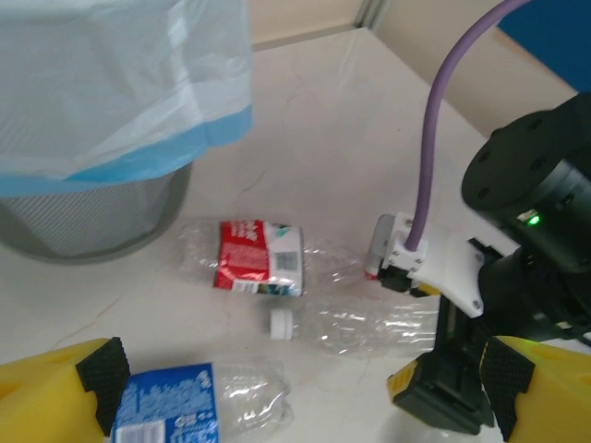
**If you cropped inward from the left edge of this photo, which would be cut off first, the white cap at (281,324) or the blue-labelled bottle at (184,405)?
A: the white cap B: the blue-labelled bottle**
B

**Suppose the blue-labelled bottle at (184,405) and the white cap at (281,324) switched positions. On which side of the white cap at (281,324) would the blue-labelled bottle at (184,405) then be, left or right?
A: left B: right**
B

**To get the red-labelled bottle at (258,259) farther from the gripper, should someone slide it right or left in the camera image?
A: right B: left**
B

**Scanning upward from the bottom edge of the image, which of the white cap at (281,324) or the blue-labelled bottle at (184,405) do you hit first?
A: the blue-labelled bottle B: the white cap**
A

